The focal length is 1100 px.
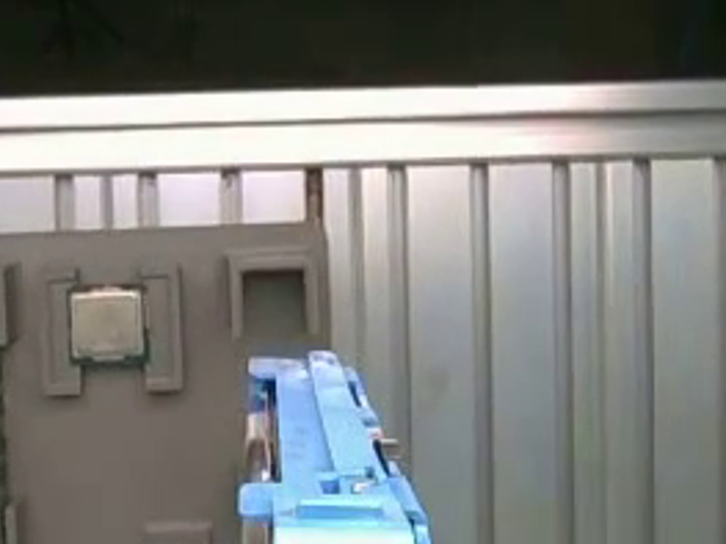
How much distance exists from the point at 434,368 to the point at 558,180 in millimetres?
108

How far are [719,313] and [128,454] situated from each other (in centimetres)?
29.3

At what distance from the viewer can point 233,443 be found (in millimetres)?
518

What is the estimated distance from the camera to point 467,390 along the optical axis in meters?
0.539

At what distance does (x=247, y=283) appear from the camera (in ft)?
1.613

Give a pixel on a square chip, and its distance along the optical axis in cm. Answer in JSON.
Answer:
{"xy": [106, 324], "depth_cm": 49.4}

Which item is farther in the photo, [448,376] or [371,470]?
[448,376]

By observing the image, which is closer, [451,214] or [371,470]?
[371,470]

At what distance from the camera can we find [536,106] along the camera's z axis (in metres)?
0.530

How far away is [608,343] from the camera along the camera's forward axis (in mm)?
545

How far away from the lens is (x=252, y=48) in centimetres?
131.6

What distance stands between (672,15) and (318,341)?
1.021 m

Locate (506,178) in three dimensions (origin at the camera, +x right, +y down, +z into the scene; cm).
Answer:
(6.8, -4.6, 53.2)

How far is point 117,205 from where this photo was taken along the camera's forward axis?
51.0 centimetres

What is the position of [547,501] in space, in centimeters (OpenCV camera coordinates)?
(8.8, 11.1, 54.8)

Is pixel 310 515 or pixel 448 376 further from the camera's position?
pixel 448 376

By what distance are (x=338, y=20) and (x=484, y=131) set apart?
83.8 cm

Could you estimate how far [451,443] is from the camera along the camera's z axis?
540mm

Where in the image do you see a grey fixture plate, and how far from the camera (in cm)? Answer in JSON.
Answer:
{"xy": [106, 487], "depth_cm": 51.3}
